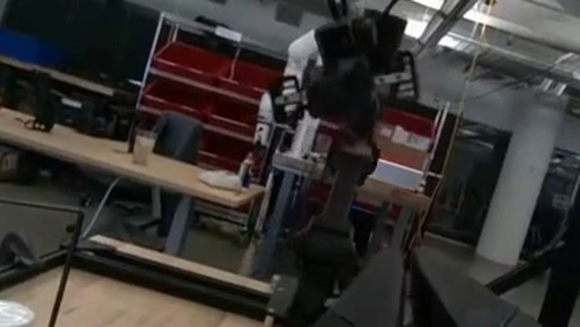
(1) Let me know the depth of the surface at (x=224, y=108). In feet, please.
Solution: 16.2
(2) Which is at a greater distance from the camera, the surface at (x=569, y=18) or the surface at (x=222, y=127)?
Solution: surface at (x=222, y=127)
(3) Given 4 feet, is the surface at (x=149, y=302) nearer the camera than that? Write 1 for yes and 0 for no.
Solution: 1
